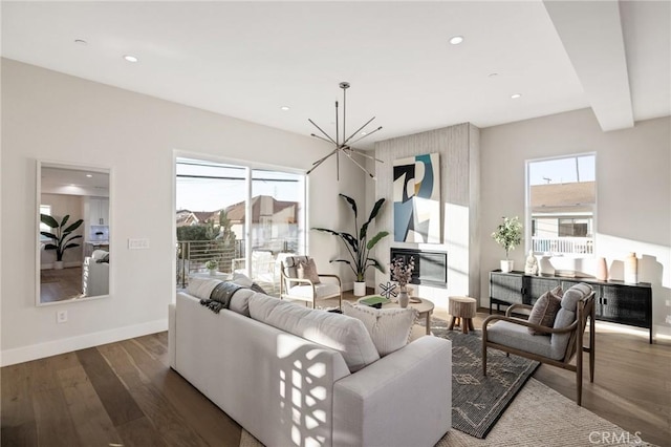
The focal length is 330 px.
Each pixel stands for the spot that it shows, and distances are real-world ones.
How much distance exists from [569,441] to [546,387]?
29.1 inches

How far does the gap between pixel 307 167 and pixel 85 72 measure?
11.1ft

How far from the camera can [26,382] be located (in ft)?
9.21

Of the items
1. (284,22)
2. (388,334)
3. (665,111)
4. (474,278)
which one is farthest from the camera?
(474,278)

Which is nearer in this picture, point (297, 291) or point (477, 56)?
point (477, 56)

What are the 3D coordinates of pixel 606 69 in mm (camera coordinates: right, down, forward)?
(2268, -1285, 2742)

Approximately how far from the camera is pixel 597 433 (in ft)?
7.08

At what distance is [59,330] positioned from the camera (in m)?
3.45

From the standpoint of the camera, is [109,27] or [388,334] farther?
[109,27]

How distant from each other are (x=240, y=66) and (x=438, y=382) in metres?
3.26

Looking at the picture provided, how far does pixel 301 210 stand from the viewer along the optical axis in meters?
6.01

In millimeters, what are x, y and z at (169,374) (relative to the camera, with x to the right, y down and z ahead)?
(-1492, 1351, 2943)

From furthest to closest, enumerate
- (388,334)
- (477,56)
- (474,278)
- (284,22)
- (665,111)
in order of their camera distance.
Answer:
(474,278) → (665,111) → (477,56) → (284,22) → (388,334)

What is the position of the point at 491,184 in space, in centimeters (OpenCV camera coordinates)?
(259, -65, 546)

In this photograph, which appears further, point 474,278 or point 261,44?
point 474,278

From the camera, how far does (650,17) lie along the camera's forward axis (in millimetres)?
2320

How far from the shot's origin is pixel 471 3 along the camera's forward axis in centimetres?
233

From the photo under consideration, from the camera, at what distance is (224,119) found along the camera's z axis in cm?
483

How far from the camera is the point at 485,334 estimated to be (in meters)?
2.92

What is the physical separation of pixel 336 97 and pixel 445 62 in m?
1.38

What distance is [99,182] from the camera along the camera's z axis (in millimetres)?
3703

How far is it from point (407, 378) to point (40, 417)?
2.61 m

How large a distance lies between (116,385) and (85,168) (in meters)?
2.33
